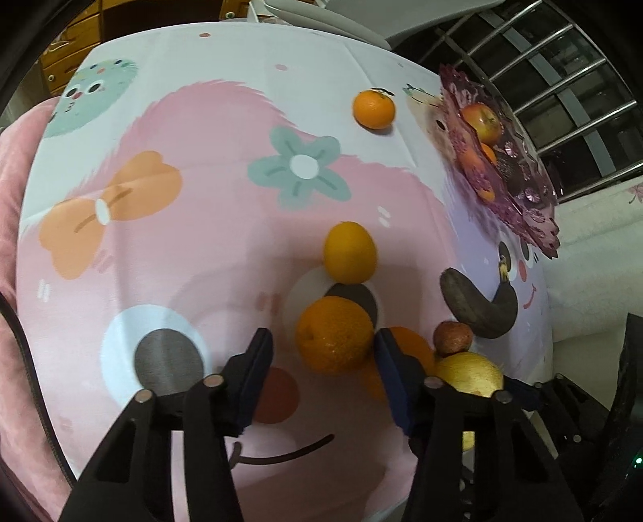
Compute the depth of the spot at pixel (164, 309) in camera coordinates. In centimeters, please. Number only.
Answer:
11.2
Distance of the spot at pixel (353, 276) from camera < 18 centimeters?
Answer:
yes
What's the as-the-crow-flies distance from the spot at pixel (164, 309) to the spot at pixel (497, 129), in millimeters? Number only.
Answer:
387
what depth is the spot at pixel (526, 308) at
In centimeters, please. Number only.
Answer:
26.4
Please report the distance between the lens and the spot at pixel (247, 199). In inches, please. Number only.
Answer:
5.6
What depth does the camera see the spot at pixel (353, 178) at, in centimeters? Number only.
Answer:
17.6
